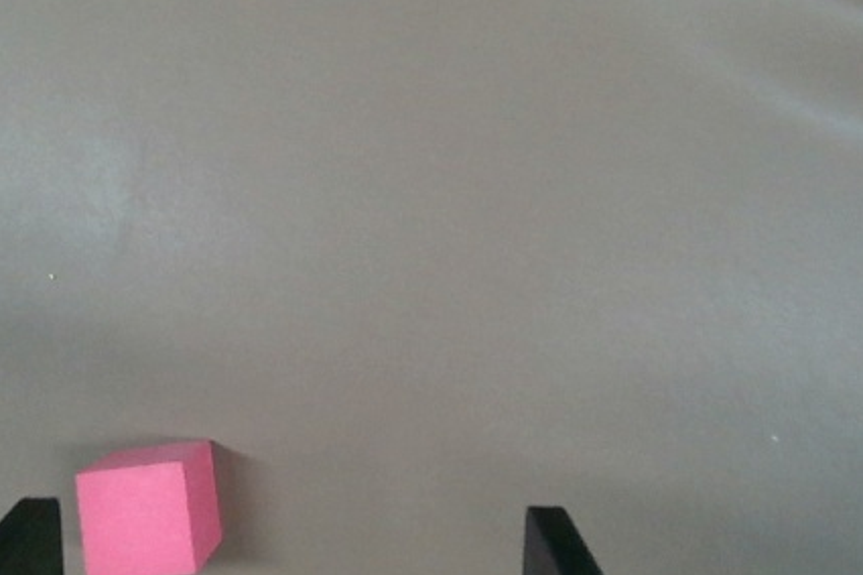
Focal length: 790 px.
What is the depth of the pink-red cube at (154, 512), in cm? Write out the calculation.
Real span ≈ 7.8 cm
Edge pixels: (81, 520), (220, 505)
Span in the image = √((220 − 81)² + (520 − 505)²) = 140 px
Depth = focal length × real span ÷ span in the image = 790 × 7.8 ÷ 140 = 44.0 cm
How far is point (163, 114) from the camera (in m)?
0.480
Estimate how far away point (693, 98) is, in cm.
45.1
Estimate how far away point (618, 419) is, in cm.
44.7
